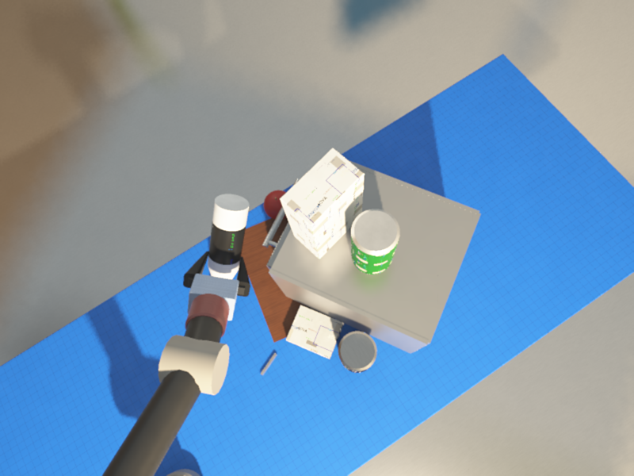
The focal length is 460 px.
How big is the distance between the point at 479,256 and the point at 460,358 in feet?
0.680

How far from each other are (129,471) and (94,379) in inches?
17.76

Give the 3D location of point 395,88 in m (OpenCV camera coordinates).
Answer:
(0.324, -0.614, 1.902)

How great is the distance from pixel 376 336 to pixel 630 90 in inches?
64.80

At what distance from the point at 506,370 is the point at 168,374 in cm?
126.9

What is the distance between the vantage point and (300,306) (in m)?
0.907

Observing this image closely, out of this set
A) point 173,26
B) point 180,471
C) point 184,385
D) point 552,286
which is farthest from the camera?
point 173,26

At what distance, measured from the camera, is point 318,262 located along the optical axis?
743mm

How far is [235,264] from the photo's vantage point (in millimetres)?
860

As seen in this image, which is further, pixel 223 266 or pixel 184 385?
pixel 223 266

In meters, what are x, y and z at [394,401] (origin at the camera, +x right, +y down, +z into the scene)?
(0.145, 0.306, 0.869)

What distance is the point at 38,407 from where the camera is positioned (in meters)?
0.913

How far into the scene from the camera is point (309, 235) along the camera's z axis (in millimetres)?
645

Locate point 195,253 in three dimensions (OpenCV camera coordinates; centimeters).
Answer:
(-25.9, 3.3, 98.7)

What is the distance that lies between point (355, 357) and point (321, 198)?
315mm

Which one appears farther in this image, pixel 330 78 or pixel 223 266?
pixel 330 78

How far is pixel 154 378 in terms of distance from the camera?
2.997ft

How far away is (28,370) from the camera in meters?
0.937

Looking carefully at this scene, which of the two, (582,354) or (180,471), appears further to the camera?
(582,354)

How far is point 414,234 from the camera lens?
74.5 cm

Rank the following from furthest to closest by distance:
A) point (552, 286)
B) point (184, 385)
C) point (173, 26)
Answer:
point (173, 26), point (552, 286), point (184, 385)

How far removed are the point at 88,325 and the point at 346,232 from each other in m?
0.589

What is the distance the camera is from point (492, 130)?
1.023 metres
